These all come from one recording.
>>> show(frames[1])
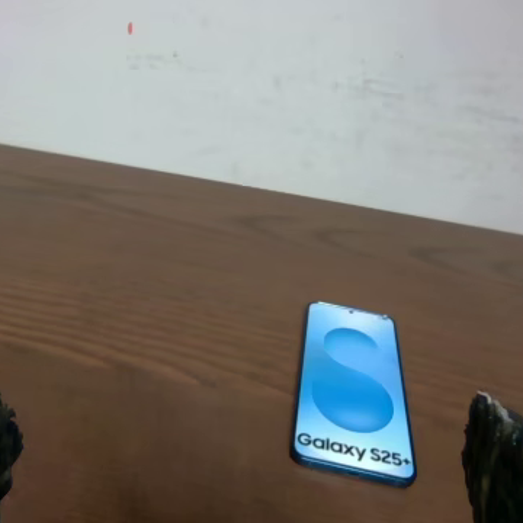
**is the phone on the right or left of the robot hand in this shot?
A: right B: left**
A

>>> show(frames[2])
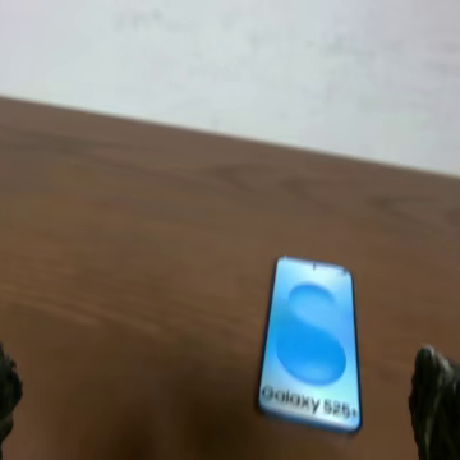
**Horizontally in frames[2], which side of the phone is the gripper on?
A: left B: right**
A

